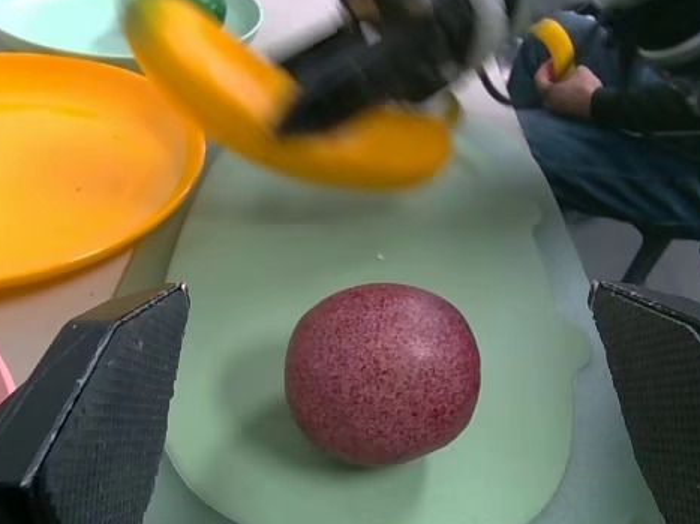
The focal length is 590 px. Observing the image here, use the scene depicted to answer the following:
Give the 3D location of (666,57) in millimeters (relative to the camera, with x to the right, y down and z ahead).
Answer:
(176, -114, 328)

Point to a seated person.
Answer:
[666,123]

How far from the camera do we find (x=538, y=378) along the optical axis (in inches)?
9.31

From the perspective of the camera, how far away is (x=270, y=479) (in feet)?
0.615

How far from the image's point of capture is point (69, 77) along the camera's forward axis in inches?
13.48

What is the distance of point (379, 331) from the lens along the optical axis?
0.173m

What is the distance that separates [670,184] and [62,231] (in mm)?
898

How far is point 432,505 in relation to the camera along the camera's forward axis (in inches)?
7.45

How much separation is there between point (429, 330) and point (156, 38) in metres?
0.147

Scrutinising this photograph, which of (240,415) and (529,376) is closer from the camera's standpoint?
(240,415)

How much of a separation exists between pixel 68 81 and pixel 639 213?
854 mm

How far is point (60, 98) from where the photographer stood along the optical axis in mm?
336

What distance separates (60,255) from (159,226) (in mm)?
44

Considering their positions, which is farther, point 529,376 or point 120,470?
point 529,376

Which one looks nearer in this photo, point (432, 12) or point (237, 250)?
point (432, 12)

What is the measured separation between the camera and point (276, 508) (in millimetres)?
181

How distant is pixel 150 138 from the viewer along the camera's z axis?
318 millimetres

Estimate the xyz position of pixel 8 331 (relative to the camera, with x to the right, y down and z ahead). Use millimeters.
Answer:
(-128, 26, 217)
